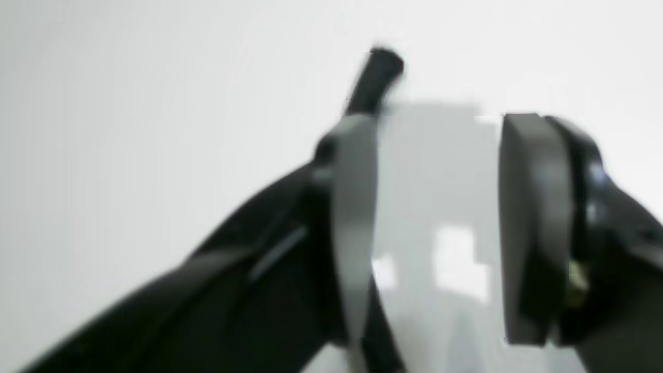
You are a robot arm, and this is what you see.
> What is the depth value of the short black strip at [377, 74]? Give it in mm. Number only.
175
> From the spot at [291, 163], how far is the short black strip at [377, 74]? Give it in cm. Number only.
4.6
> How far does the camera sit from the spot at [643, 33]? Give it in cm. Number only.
14.3
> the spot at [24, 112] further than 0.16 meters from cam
yes
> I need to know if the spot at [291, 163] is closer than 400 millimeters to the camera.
yes
